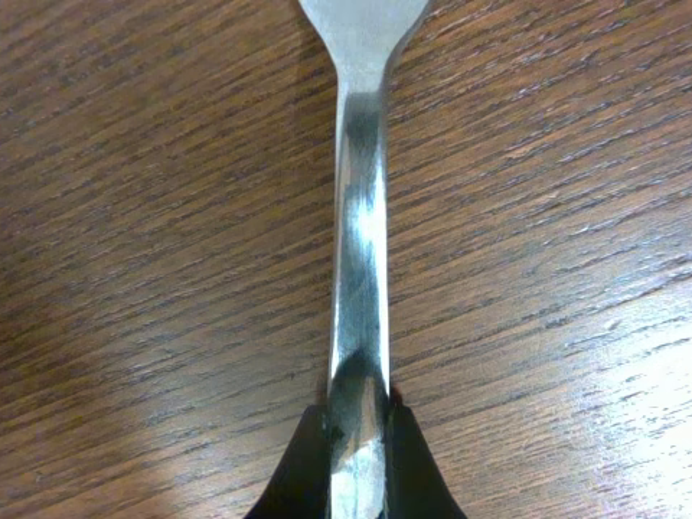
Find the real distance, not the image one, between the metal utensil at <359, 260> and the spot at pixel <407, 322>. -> Around 15 millimeters, point to point.
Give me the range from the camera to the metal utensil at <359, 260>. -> Around 83 millimeters.
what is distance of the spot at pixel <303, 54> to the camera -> 74 millimeters from the camera.
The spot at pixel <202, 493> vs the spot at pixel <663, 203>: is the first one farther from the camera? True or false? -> True.
